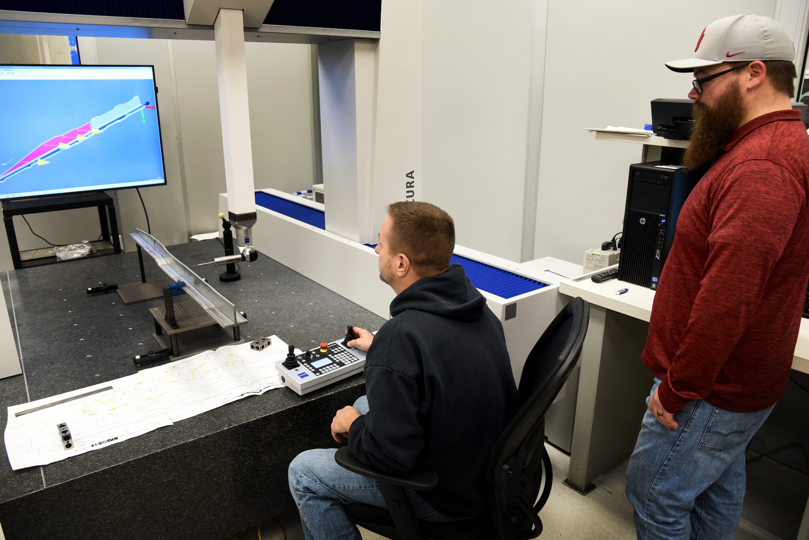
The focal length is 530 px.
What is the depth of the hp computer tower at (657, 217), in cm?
168.5
